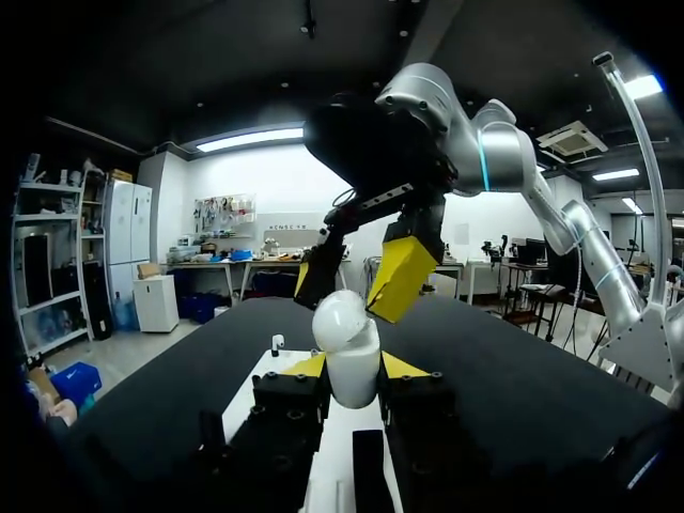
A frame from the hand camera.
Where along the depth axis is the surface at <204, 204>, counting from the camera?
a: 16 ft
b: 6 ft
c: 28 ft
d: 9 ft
d
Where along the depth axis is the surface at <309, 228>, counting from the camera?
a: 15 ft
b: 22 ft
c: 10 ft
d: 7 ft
c
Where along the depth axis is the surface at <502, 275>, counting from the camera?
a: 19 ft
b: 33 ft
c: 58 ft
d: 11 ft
d
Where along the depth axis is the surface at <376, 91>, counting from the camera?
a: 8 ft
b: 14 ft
a
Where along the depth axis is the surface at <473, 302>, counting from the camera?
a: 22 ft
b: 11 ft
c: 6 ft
b
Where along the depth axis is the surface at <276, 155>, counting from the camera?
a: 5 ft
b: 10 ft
b
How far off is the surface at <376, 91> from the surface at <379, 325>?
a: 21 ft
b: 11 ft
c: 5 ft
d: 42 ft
b
